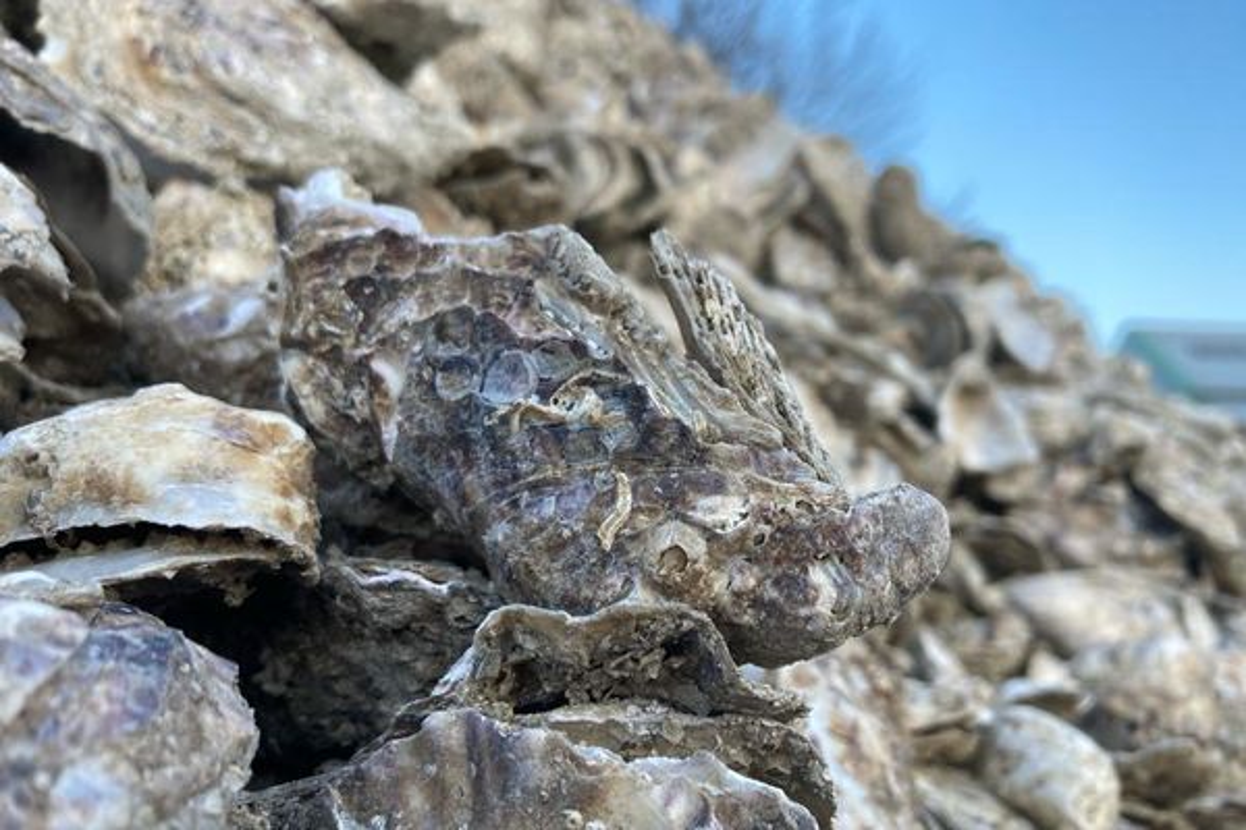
narrower than 3 cm, the broken shell piece located at (588, 432)? (yes/no) -> no
What does the broken shell piece located at (588, 432) measure lengthwise (cm)? Digits only. -> 9.5
